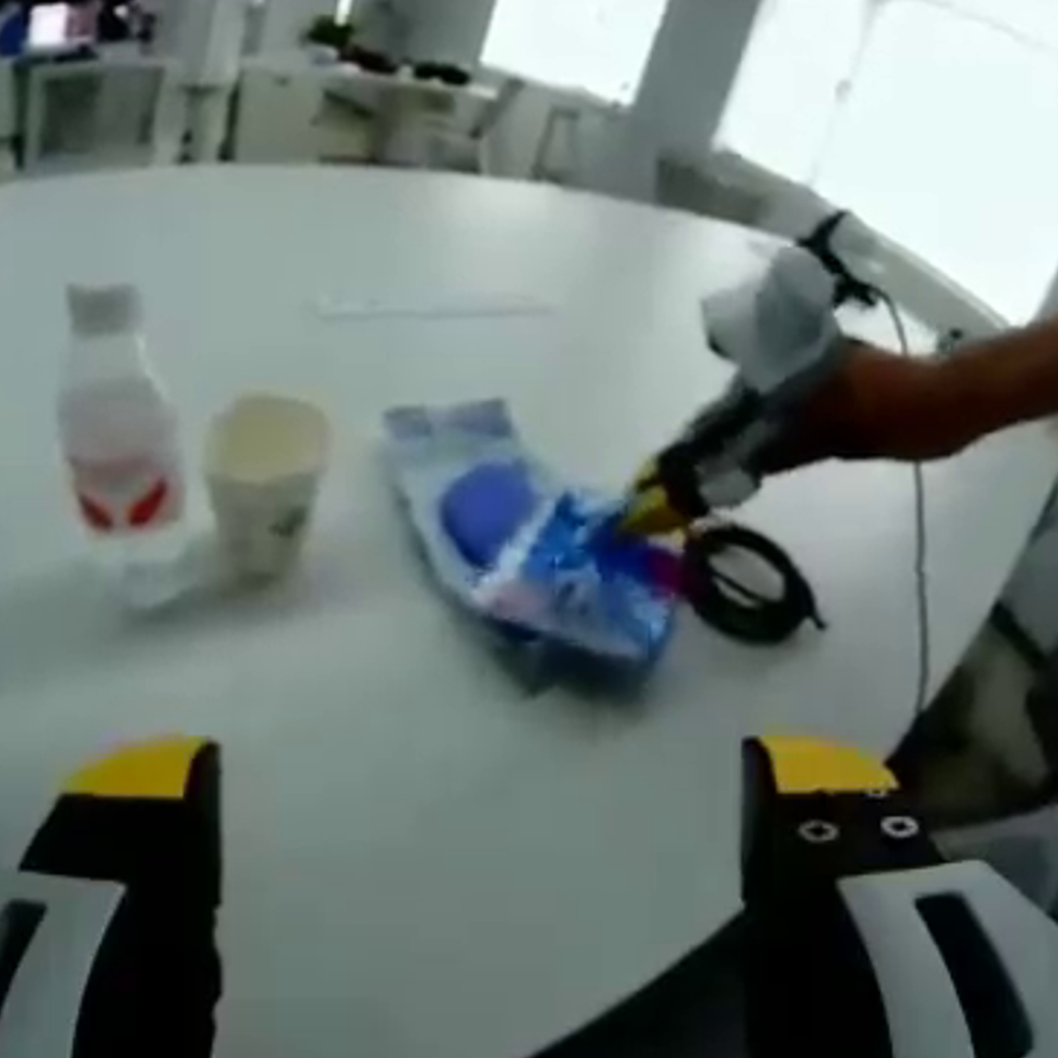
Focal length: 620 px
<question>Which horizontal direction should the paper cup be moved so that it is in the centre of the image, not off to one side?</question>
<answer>right</answer>
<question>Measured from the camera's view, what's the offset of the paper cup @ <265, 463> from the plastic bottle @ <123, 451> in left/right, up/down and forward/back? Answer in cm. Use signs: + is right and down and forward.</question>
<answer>[3.7, 0.3, 7.7]</answer>
